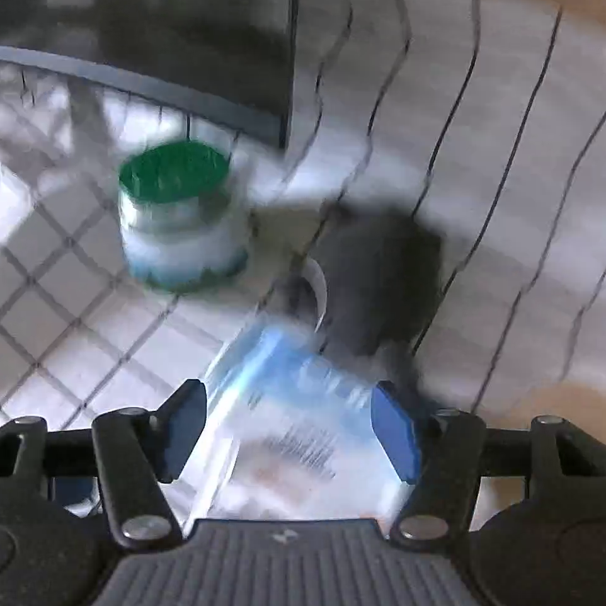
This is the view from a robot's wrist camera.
- How broad is the green-lidded jar?
- 2.9 inches, roughly.
